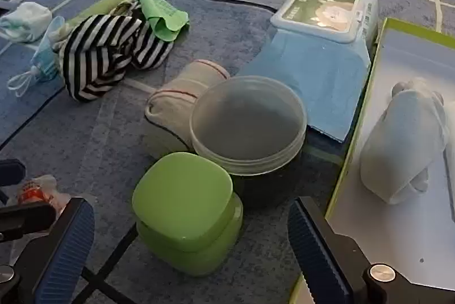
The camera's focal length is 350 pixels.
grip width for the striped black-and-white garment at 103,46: 6.4 centimeters
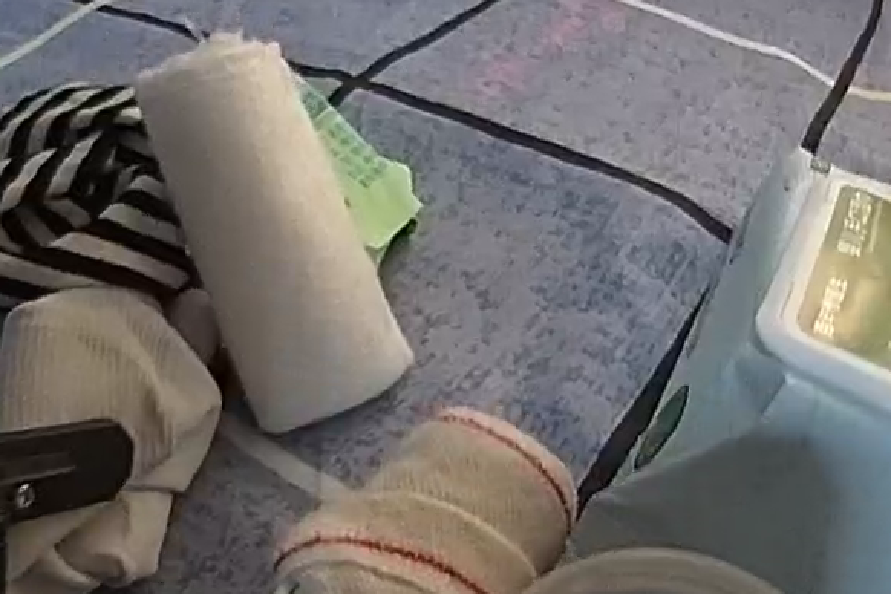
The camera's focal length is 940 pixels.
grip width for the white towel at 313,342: 4.2 centimeters
